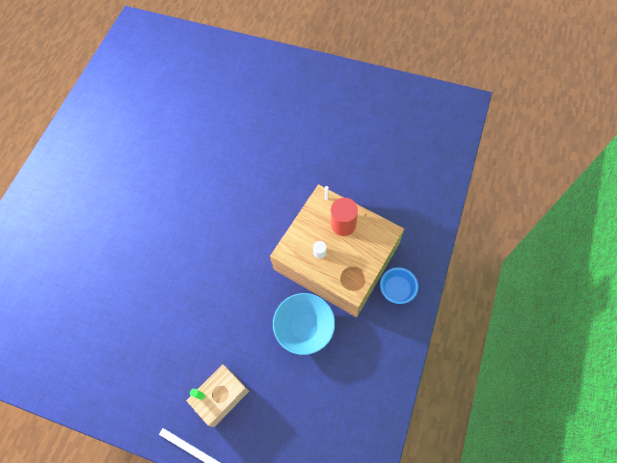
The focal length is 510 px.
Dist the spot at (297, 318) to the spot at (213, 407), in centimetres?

approx. 21.7 cm

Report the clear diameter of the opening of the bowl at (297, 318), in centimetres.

approx. 10.9 cm

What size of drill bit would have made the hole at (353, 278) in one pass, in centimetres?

approx. 4.6 cm

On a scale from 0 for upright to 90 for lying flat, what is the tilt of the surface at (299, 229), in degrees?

approx. 90 degrees

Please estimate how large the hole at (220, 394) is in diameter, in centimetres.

approx. 2.9 cm

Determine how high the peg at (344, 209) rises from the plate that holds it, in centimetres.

approx. 6.4 cm

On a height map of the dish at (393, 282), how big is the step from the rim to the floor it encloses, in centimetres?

approx. 2.0 cm

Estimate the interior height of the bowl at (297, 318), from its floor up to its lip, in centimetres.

approx. 3.3 cm

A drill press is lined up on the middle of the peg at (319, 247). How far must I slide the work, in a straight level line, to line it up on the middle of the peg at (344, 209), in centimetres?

approx. 7.2 cm

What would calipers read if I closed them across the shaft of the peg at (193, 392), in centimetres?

approx. 1.2 cm

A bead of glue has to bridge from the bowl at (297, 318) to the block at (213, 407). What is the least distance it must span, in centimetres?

approx. 9.5 cm

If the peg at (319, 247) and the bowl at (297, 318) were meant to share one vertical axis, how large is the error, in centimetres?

approx. 12.6 cm

